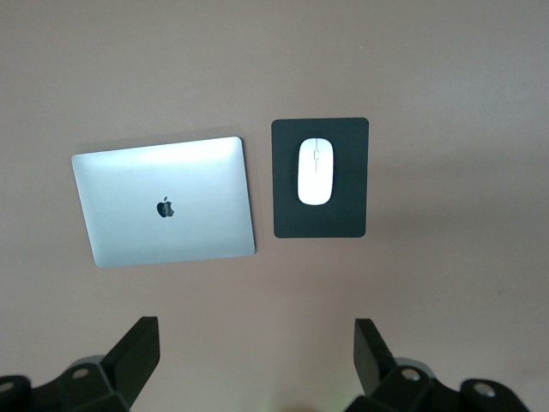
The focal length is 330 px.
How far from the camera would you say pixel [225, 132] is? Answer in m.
Pixel [225, 132] is at a depth of 0.569 m.
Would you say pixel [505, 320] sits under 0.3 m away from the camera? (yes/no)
no
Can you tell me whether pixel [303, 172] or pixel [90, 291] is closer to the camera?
Looking at pixel [303, 172] and pixel [90, 291], what sits nearer the lens is pixel [303, 172].
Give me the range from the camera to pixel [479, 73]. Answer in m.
Looking through the camera, pixel [479, 73] is about 0.537 m away.
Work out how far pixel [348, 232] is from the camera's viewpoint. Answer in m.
The distance from the camera to pixel [348, 232] is 0.598 m.
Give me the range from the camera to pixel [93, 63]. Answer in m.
The camera sees pixel [93, 63] at a depth of 0.552 m.
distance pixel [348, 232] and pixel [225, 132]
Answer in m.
The distance separating pixel [348, 232] and pixel [225, 132] is roughly 0.279 m.
